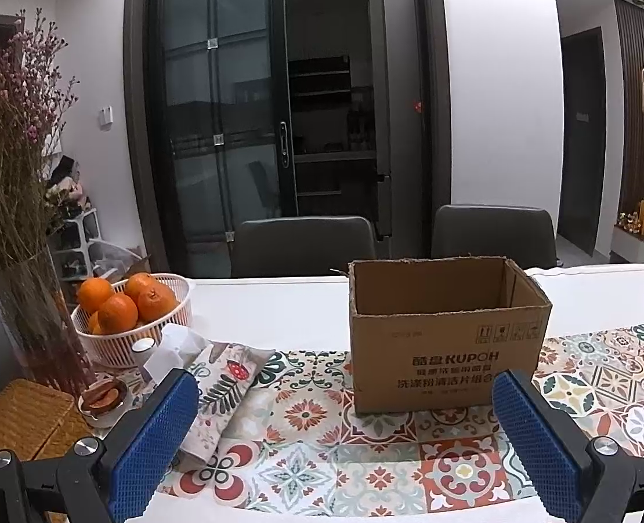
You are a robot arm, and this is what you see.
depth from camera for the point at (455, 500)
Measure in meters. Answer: 0.280 meters
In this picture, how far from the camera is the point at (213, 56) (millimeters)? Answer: 1483 millimeters
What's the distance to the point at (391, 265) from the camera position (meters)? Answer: 0.482 meters
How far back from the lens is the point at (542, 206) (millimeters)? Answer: 1482 millimeters
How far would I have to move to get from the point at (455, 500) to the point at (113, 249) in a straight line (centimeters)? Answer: 187.2 centimeters
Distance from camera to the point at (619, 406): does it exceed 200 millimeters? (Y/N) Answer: Y
